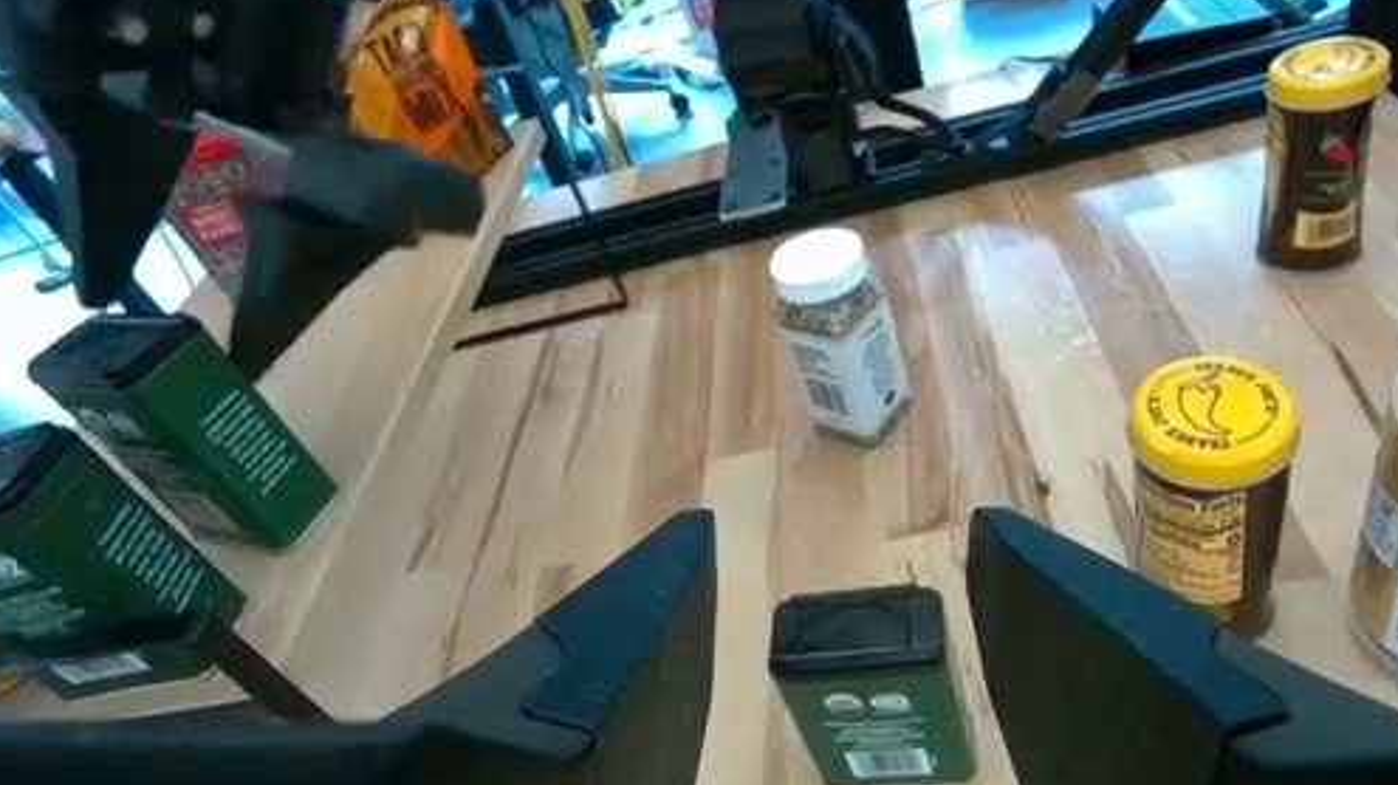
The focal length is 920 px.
Grasp planning: width of the white-lidded jar at [837, 323]? Approximately 2.0 inches
From end to end, how long is the white-lidded jar at [837, 323]? Approximately 4.5 inches
Depth to the white-lidded jar at [837, 323], please. Approximately 16.8 inches
I need the actual distance from the yellow-lidded jar at [1213, 410] to the white-lidded jar at [837, 323], not the on-screen one. Approximately 7.0 inches
